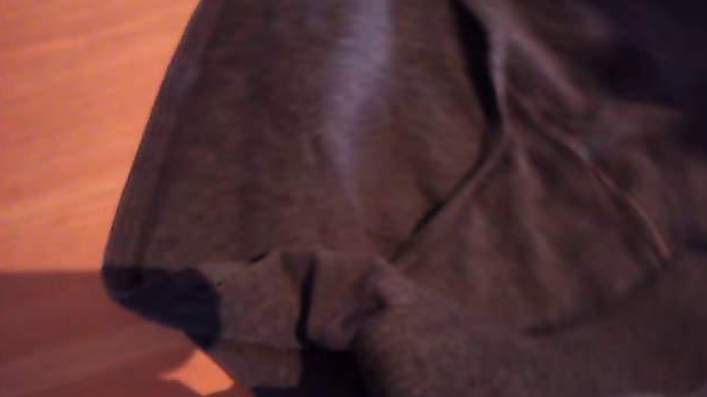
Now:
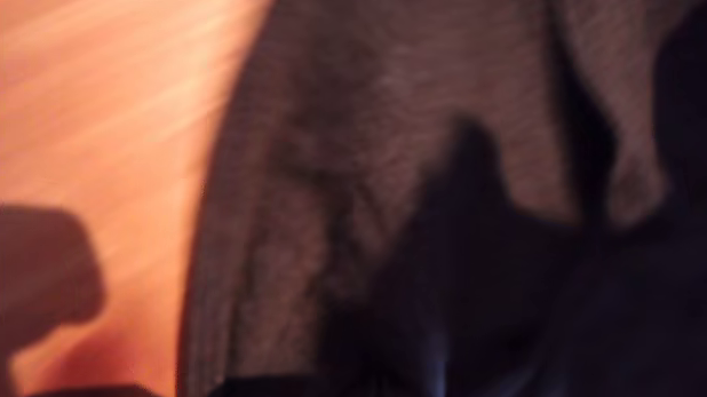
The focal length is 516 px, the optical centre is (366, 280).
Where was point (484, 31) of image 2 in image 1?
out of view
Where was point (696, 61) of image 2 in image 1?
out of view
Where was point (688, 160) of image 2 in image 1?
out of view
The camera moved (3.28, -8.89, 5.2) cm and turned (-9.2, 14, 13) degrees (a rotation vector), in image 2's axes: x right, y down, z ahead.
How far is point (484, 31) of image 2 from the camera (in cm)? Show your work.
Same point in image 1: out of view, so can't triangulate
Estimated depth ~ 13.2 cm
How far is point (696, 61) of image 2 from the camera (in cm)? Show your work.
Same point in image 1: out of view, so can't triangulate
Estimated depth ~ 15.4 cm
